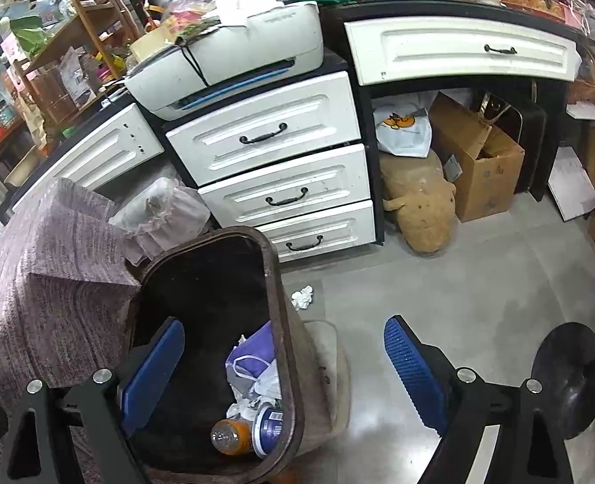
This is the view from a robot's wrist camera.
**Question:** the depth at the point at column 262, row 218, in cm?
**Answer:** 74.3 centimeters

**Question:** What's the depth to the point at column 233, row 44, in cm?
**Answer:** 37.5 centimeters

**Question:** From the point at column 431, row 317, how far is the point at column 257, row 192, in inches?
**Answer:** 23.3 inches

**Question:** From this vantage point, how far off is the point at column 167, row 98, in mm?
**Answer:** 453 millimeters

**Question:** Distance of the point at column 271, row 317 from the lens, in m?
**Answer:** 0.244 meters

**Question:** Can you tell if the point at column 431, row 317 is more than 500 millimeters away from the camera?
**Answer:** Yes

